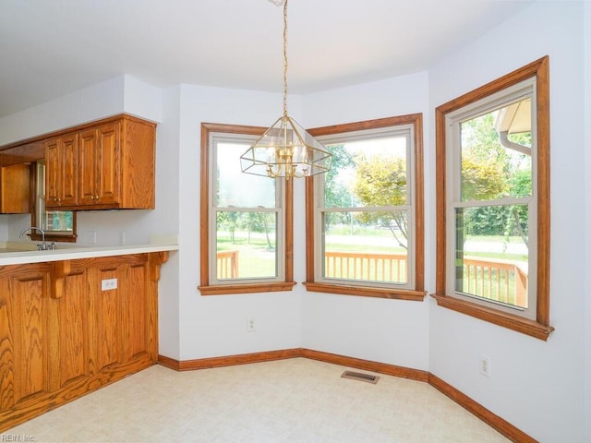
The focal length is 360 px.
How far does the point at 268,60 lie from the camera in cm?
269

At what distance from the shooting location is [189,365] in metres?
3.06

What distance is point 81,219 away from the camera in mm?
3885

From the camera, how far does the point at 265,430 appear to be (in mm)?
2168

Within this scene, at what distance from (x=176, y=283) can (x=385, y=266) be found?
1823 mm

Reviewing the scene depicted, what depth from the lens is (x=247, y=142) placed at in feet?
10.9

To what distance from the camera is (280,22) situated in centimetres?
219

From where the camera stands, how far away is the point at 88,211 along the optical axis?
3.80 m

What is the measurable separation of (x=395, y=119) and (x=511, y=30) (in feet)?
3.28

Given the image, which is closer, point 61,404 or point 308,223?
point 61,404

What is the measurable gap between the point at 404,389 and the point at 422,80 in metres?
2.43

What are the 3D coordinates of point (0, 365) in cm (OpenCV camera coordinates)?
(-182, 89, 220)

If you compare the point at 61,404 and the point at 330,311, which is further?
the point at 330,311

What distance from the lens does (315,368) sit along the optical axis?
307 cm

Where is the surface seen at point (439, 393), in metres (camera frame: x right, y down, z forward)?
(1.06, 1.28, 2.64)

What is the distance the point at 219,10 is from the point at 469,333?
8.54 ft

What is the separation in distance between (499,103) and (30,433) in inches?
140

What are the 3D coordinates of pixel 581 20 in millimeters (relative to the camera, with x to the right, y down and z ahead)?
(1370, -963, 1706)

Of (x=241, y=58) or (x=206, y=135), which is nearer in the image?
(x=241, y=58)

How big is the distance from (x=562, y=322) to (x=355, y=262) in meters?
1.62

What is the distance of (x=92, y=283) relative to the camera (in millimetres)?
2746
